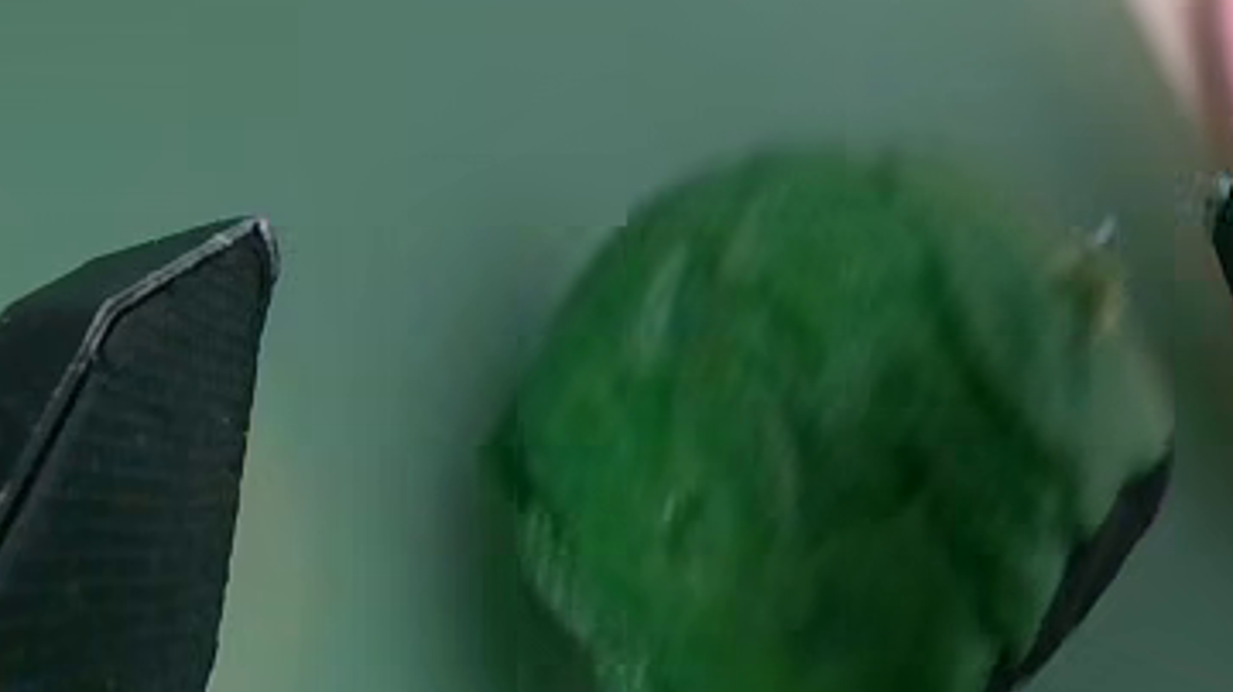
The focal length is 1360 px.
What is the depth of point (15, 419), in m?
0.067
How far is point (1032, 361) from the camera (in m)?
0.106
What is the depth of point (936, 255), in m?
0.109
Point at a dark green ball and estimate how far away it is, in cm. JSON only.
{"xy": [830, 450], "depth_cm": 10.4}
